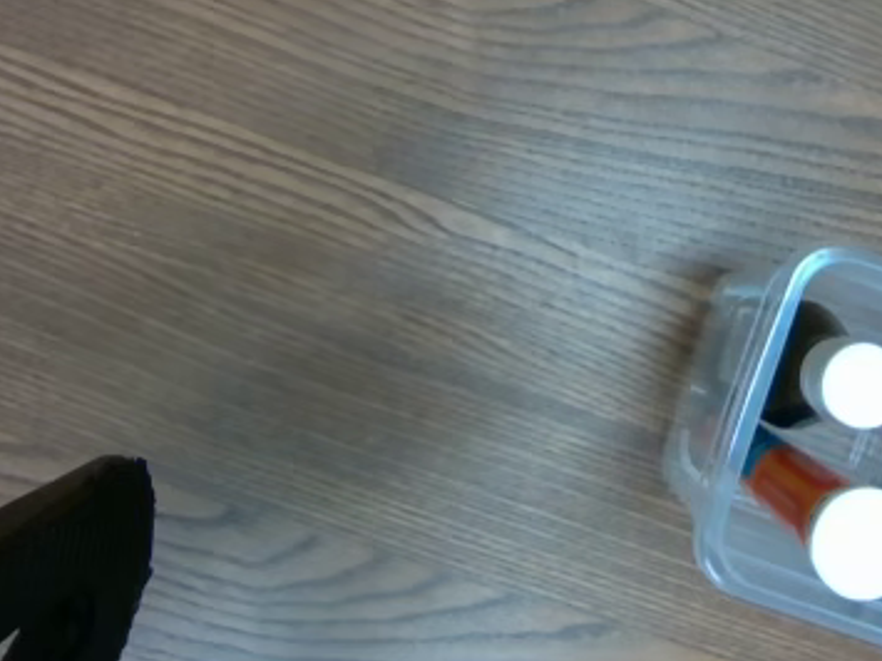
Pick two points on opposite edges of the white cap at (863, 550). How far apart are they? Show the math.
Actual span ≈ 3.4 cm
Edges: (863, 488), (863, 600)
Span in the image = 600 - 488 = 112 px
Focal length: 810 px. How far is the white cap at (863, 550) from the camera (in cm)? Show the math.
Distance from the camera = focal length · actual span / span in the image = 810 · 3.4 / 112 = 24.6 cm
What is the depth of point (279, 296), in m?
0.364
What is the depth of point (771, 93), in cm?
39.3
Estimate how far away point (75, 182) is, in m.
0.356
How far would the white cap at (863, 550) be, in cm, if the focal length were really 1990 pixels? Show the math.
Distance from the camera = focal length · actual span / span in the image = 1990 · 3.4 / 112 = 60.4 cm
